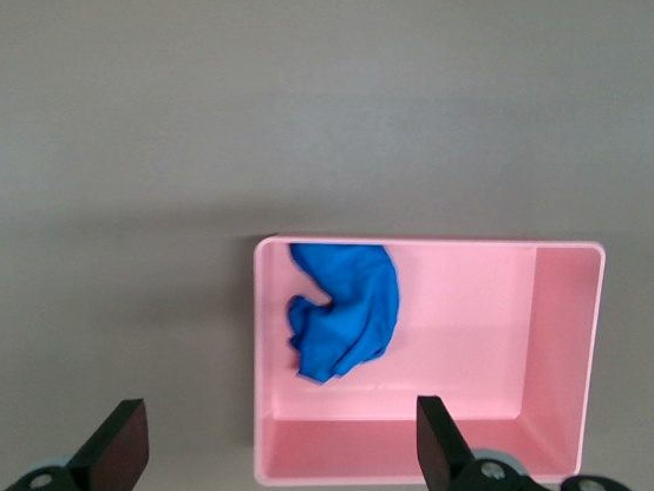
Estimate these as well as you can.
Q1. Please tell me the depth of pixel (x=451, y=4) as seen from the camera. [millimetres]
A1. 469 mm

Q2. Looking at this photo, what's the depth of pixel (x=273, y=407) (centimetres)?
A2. 53 cm

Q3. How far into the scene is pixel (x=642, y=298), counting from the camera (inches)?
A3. 21 in

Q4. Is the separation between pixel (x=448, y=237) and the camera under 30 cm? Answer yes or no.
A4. no

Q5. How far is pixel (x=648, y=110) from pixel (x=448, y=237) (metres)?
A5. 0.26 m

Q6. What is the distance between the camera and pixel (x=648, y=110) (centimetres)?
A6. 50 cm

